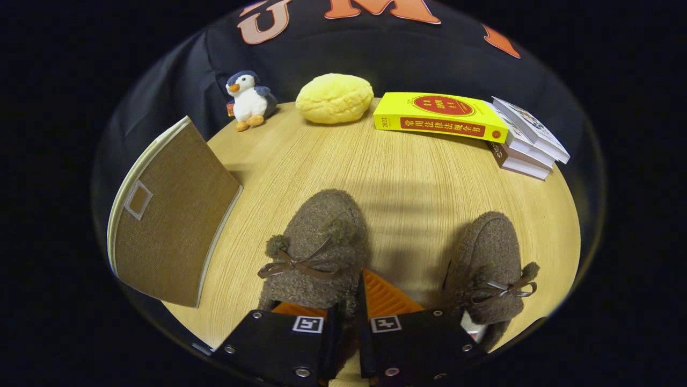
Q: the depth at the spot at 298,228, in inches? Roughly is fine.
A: It's 5 inches away.
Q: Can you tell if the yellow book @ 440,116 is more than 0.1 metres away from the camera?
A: Yes
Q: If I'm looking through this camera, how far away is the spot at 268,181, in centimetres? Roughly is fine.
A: Roughly 27 centimetres from the viewpoint.
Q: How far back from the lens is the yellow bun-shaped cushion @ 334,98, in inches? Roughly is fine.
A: Depth: 11 inches.
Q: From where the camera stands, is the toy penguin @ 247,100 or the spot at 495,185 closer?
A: The spot at 495,185, I think.
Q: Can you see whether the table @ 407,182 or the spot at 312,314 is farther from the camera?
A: The table @ 407,182, it's more distant.
